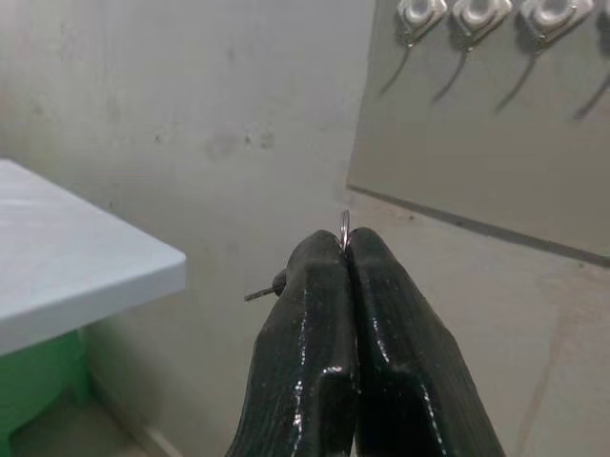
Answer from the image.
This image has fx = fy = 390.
Along the depth axis, pixel (x=213, y=119) lies beyond pixel (x=379, y=325) by 57.2 centimeters.
The camera sees pixel (x=518, y=305) at a depth of 38.7 centimeters.
In this image, the depth of pixel (x=477, y=195) is roughly 39.0 centimeters.
